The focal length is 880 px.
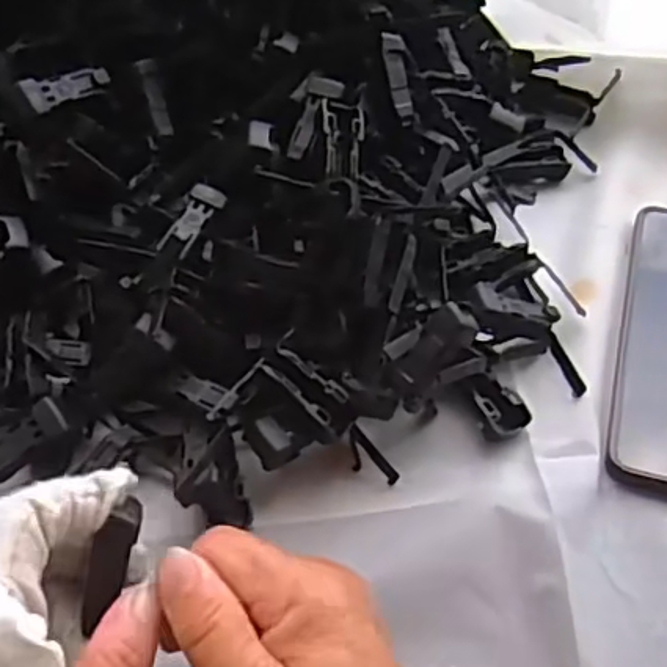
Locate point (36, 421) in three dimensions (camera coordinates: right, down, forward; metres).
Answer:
(-0.129, 0.038, 0.383)

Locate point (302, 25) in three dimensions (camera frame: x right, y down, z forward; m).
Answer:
(-0.017, -0.169, 0.476)

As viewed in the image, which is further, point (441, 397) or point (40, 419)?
point (441, 397)

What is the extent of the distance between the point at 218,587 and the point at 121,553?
4.0 cm

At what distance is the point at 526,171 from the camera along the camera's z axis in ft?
1.640

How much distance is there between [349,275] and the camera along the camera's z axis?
0.389 metres

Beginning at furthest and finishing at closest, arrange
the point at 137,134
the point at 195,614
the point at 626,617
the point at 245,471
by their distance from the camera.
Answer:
the point at 137,134, the point at 245,471, the point at 626,617, the point at 195,614

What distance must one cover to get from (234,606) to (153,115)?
0.259m

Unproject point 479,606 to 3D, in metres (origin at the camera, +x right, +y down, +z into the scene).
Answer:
(0.058, 0.108, 0.360)

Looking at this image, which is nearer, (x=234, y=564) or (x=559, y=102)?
(x=234, y=564)

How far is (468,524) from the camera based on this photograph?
0.375 meters

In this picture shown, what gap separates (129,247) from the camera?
16.13 inches

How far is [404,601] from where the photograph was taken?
14.44 inches

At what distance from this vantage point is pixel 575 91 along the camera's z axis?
541 mm

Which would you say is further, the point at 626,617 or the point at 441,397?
the point at 441,397

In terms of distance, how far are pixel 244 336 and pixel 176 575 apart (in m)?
0.140

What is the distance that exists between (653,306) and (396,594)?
19.1 cm

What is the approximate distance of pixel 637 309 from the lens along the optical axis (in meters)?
0.440

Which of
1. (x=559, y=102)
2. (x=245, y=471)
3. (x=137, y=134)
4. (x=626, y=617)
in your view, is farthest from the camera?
(x=559, y=102)

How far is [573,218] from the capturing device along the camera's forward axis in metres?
0.484

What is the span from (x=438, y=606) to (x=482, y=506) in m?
0.045

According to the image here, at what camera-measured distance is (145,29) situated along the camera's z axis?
448 mm

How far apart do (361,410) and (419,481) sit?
4.2cm
